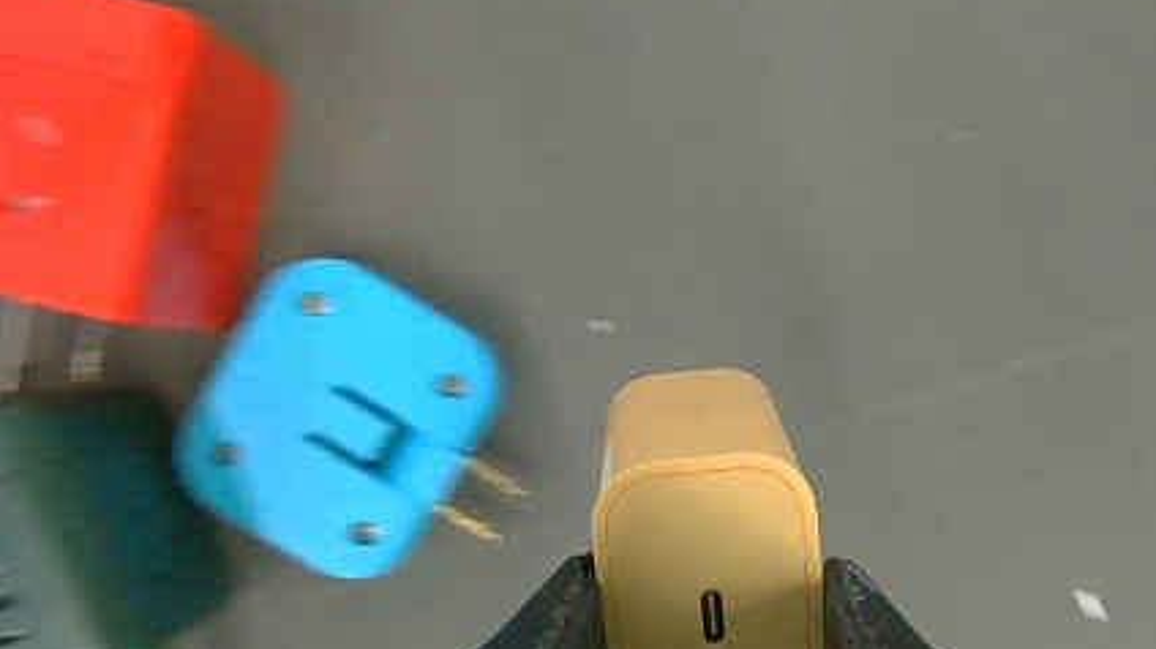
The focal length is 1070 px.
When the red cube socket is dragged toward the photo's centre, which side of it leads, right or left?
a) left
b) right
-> b) right
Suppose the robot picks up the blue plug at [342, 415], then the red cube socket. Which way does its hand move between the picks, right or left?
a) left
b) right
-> a) left
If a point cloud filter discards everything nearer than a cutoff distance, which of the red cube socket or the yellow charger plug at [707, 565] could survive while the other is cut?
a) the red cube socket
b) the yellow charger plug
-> a) the red cube socket
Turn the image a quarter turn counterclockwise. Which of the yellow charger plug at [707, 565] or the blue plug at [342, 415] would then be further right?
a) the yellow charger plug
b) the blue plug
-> a) the yellow charger plug
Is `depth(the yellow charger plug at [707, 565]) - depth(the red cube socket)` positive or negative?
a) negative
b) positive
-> a) negative
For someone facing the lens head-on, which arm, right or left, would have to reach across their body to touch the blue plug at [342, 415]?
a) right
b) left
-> b) left
